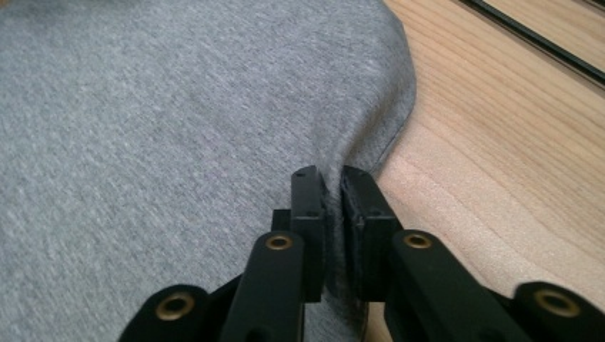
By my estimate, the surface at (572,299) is 5.4 cm from the camera.
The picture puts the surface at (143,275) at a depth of 9.4 cm.
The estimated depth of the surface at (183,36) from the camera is 14.4 cm.
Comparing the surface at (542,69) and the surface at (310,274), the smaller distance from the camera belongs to the surface at (310,274).
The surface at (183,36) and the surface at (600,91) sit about 17.2 cm from each other.
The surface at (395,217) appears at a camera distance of 7.1 cm.
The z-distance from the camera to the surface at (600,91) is 11.5 cm.
